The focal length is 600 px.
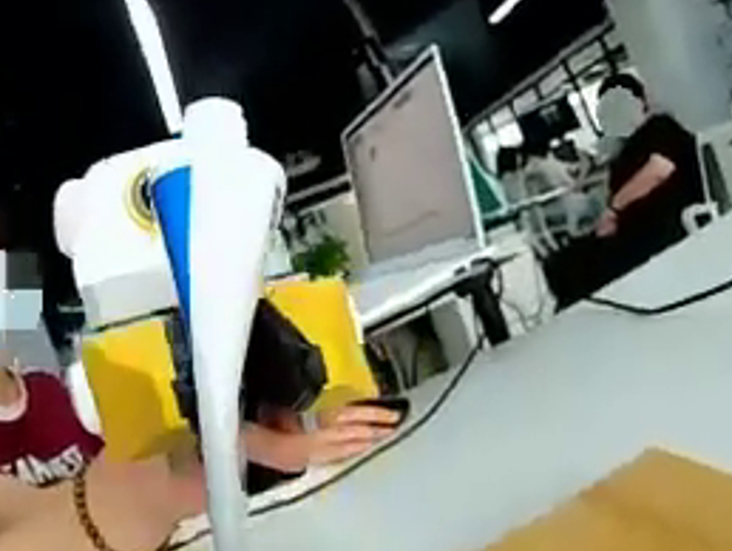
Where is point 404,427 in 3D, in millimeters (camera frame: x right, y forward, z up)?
(40, 569, -145)

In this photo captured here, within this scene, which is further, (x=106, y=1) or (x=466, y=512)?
(x=106, y=1)

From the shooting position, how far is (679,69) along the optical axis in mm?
4998

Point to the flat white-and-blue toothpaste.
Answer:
(219, 441)

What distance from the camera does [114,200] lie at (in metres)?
0.20

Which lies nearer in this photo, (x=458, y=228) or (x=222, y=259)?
(x=222, y=259)

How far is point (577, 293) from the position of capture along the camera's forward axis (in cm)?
227.3

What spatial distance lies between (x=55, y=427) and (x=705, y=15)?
19.273 ft

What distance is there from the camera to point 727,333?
425mm

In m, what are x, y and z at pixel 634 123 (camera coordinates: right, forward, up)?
(1.152, 2.305, 0.628)

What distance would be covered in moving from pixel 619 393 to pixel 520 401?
0.10 metres

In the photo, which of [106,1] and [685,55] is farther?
[685,55]

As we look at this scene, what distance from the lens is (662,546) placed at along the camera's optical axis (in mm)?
190

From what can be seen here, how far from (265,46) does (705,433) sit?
740 millimetres

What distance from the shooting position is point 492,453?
425 mm

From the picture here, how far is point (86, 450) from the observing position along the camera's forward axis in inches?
30.29

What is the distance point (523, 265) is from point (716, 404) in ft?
5.70

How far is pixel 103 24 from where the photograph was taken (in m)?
3.16
